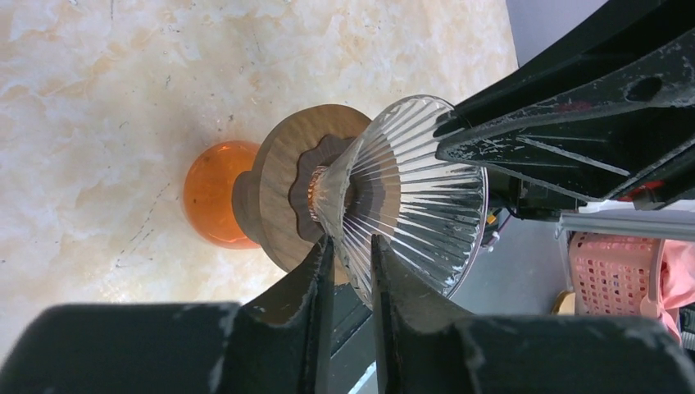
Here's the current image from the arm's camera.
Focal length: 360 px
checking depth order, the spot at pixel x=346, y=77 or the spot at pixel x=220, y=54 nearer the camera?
The spot at pixel x=220, y=54
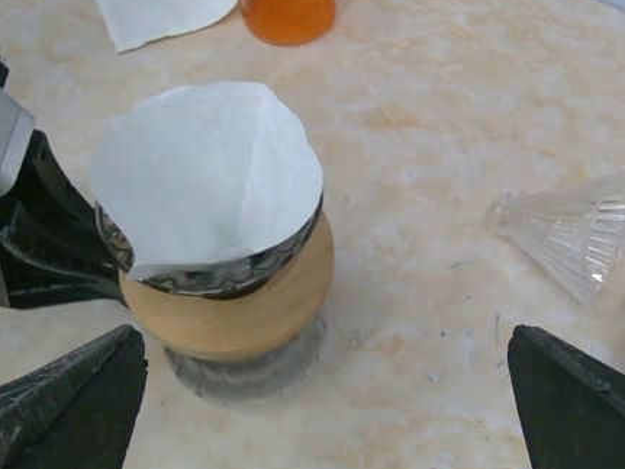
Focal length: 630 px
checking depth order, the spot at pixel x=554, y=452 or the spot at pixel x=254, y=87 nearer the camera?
The spot at pixel x=554, y=452
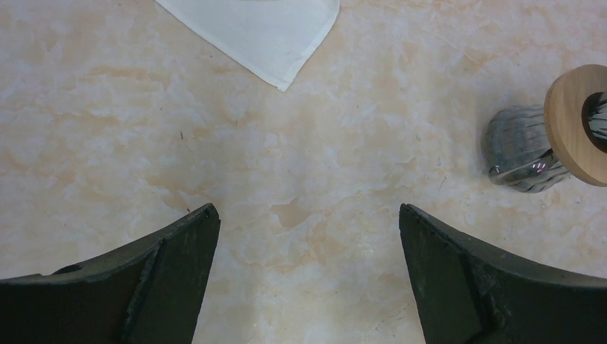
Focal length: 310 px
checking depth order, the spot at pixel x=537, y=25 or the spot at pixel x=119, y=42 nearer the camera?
The spot at pixel x=119, y=42
